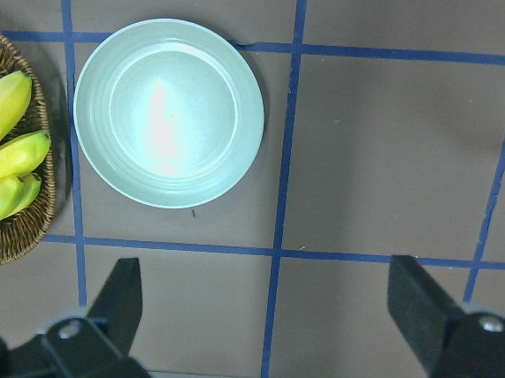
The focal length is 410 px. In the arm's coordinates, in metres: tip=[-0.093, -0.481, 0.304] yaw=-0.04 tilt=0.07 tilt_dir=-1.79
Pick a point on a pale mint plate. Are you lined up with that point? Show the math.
Pale mint plate: at (169, 115)
Spot straight below the gripper: (254, 128)
Gap right in the picture: about -0.092 m
Gap up in the picture: about 0.012 m
Picture right, in the arm's axes = (cos(yaw), sin(yaw)) = (cos(-0.04), sin(-0.04)) = (0.999, -0.040)
Picture up, in the arm's axes = (-sin(yaw), cos(yaw)) = (0.040, 0.999)
Move = gap right * picture right + gap up * picture up = -0.092 * (0.999, -0.040) + 0.012 * (0.040, 0.999) = (-0.091, 0.016) m
Goal = tip + move = (-0.093, -0.481) + (-0.091, 0.016) = (-0.184, -0.465) m
Distance to move = sqrt((-0.091)^2 + 0.016^2) = 0.092 m
Lined up (within 0.02 m)? 0.092 >= 0.02, so no
